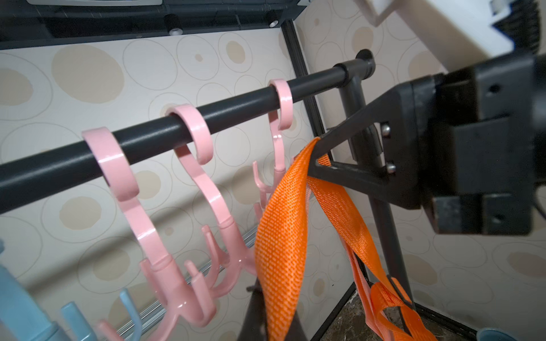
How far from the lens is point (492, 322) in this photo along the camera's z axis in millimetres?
509

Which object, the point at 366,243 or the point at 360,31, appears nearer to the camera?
the point at 366,243

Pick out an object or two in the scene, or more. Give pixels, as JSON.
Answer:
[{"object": "strap", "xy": [281, 236]}]

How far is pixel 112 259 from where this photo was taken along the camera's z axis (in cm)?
38.2

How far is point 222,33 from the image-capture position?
0.516 metres

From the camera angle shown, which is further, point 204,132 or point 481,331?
point 481,331

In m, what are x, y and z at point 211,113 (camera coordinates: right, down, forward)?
(-0.038, -0.034, 0.123)

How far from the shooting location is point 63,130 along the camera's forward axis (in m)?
0.348

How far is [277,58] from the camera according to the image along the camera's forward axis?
616 mm

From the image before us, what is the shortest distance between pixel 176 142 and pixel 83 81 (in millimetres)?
416

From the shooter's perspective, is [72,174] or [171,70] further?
[171,70]

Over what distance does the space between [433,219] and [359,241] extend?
0.082 metres

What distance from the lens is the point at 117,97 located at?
1.283ft

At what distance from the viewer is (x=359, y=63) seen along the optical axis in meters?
0.206

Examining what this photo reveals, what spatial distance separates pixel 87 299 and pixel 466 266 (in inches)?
34.74

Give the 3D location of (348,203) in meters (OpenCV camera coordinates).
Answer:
(0.067, 0.027, 0.165)

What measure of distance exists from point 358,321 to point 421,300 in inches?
9.16

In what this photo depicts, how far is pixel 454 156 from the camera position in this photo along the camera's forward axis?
0.259ft
